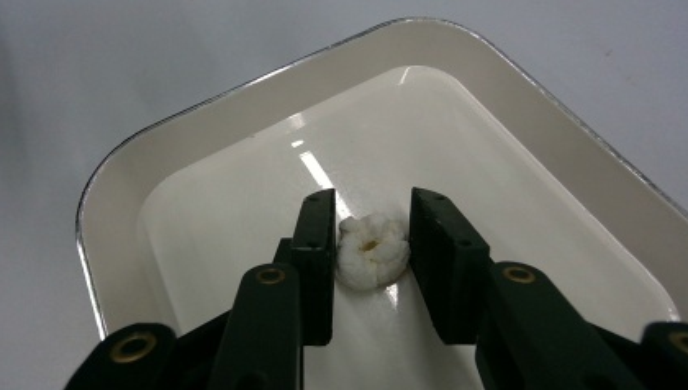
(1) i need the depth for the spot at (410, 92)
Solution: ~143 mm
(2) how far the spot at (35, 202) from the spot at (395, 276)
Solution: ~130 mm
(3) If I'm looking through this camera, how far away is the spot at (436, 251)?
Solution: ~77 mm
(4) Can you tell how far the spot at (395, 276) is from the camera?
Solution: ~101 mm
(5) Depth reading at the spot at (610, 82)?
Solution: ~146 mm
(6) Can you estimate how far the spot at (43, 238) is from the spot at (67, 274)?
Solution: ~18 mm
